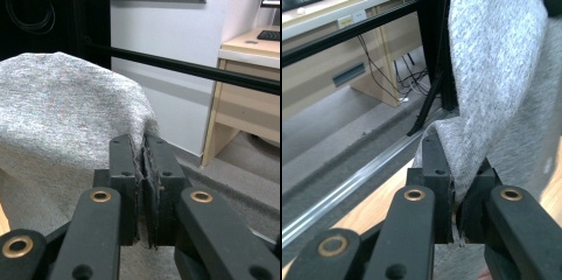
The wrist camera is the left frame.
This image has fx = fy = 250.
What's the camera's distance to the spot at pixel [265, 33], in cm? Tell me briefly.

Relative to the camera, the spot at pixel [265, 33] sits at a depth of 129.3 centimetres.

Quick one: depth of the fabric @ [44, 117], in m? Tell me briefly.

Looking through the camera, the fabric @ [44, 117] is about 0.128 metres away.

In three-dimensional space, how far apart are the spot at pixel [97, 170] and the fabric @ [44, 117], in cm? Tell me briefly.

The real-world distance between the spot at pixel [97, 170] and the fabric @ [44, 117] is approximately 5.6 centimetres.

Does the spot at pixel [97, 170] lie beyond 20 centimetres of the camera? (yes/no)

no

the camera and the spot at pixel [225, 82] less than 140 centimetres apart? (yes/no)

yes

